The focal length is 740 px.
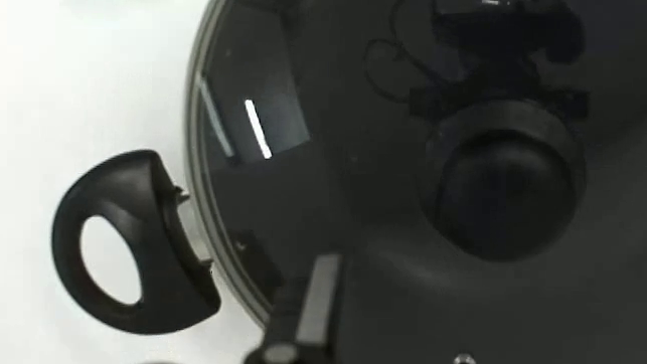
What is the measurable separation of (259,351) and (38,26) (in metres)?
0.35

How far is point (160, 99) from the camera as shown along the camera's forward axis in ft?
1.39

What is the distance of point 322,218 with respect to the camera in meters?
0.31

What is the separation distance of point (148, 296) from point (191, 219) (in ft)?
0.13

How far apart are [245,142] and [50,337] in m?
0.24

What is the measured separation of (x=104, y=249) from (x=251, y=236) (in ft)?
0.57

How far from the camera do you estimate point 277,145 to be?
307mm

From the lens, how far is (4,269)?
47.0cm

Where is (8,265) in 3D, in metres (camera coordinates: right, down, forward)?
(-0.187, 0.051, 0.468)

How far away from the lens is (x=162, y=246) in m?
0.32

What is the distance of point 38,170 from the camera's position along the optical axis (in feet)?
1.47

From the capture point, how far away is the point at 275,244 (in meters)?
0.31

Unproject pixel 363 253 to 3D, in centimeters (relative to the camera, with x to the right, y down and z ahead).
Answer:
(1.7, 3.0, 30.7)

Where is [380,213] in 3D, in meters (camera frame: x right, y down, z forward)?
(0.024, 0.013, 0.306)

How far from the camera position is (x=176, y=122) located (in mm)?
426

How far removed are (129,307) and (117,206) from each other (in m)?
0.05

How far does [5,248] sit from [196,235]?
197 millimetres

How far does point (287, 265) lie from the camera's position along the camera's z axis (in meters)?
0.31
